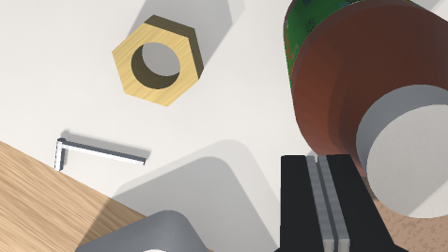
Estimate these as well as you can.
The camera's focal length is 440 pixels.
### Measure the gap from the fingertips to point column 202, row 211. In inches, please.
6.5 in.

### I need the approach-axis distance from the fingertips to the hex key. In inches, please.
4.7 in.

### Left or right: where is the hex key relative to the jaws?
Left.

### Need the left-right offset of the nut wrt the fingertips. In inches, please.
Left 2.8 in.

### The nut: still ahead of the fingertips after they advance 8 in in the direction they face? True or false?
False.

